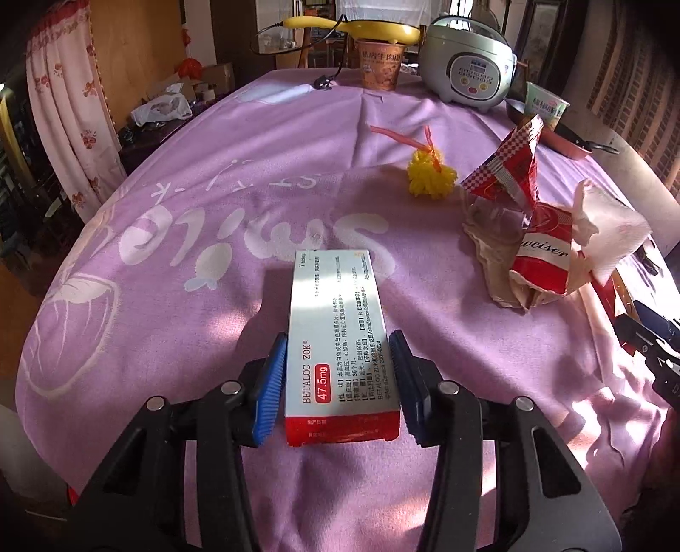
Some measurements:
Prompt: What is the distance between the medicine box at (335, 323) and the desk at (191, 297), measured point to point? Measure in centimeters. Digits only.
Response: 10.5

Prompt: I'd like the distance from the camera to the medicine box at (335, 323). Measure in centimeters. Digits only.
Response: 12.1

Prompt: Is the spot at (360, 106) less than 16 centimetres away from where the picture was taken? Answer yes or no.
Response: no

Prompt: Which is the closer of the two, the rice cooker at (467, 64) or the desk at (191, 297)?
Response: desk

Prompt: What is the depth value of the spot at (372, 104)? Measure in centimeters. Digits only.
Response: 38.7

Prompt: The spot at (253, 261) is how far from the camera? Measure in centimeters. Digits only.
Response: 17.5

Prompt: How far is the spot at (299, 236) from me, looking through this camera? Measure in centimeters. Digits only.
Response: 19.0

